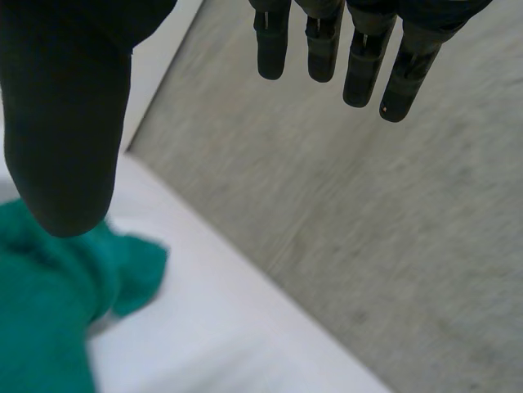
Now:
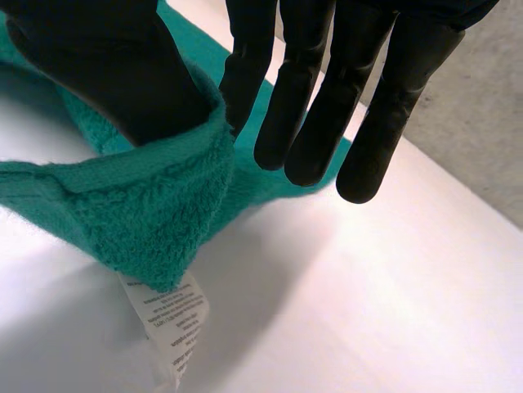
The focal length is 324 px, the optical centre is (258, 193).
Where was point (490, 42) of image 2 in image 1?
[407, 272]
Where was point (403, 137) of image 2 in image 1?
[345, 353]
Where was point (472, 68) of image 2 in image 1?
[397, 292]
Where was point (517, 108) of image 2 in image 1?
[442, 334]
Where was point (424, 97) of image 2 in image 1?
[359, 314]
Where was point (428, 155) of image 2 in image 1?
[371, 373]
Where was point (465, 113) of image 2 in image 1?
[398, 333]
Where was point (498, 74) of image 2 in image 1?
[419, 300]
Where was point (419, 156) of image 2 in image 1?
[361, 379]
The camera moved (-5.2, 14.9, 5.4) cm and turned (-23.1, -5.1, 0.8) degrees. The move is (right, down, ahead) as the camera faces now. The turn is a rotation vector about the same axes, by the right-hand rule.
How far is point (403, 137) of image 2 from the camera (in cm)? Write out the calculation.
Same point in image 1: (345, 353)
Lens distortion: small
Corrected for the turn = (345, 353) rotated by (23.1, 5.1, -0.8) degrees = (367, 212)
Parallax in y = 212 - 137 = 75 px
Pixels from centre = 212 - 193 = 19 px
Depth = (focal length * move down - pixels from centre * move ahead) / parallax = (324 * 14.9 - 19 * 5.4) / 75 = (4827.6 - 102.6) / 75 = 4725 / 75 = 63.0 cm
